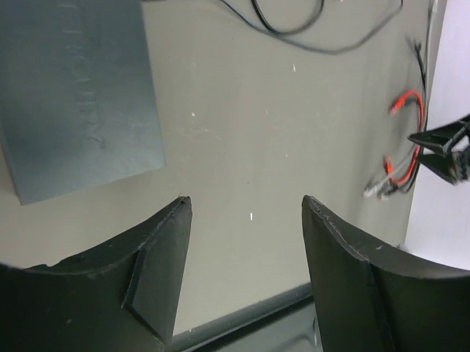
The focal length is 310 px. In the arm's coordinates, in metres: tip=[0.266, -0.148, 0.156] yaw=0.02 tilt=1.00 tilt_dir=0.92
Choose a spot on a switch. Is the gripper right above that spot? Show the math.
Switch: at (75, 78)
Going straight down, the gripper lands at: (141, 173)
Error right in the picture: about -0.042 m
Error up in the picture: about 0.067 m
Picture right, in the arm's axes = (cos(yaw), sin(yaw)) = (cos(0.02), sin(0.02)) = (1.000, 0.020)
Picture up, in the arm's axes = (-sin(yaw), cos(yaw)) = (-0.020, 1.000)
Move = error right * picture right + error up * picture up = -0.042 * (1.000, 0.020) + 0.067 * (-0.020, 1.000) = (-0.043, 0.066) m
New position = tip + move = (0.266, -0.148) + (-0.043, 0.066) = (0.223, -0.082) m
Distance to move = sqrt((-0.043)^2 + 0.066^2) = 0.079 m
Lined up (within 0.02 m)? 0.079 >= 0.02, so no
